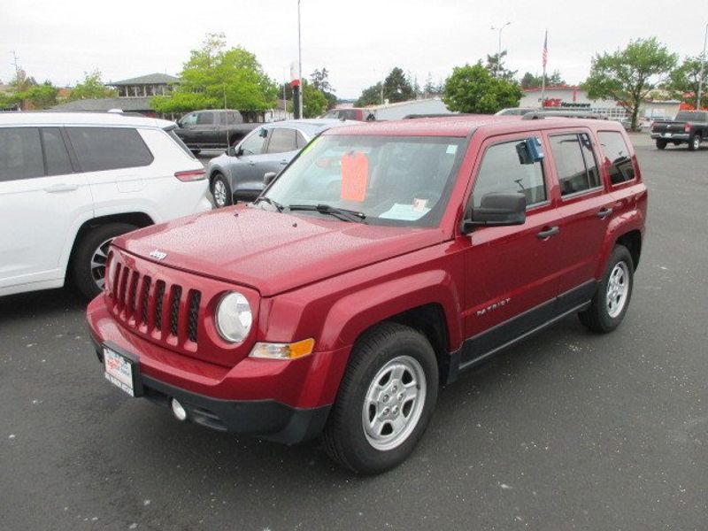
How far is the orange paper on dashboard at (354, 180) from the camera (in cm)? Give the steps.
Edge pixels: (354, 152), (354, 202)
Physical size ~ 31.3 cm
Size in the image = 202 - 152 = 50 px
Focal length ~ 620 px
Distance = focal length * physical size / size in the image = 620 * 31.3 / 50 = 388.1 cm
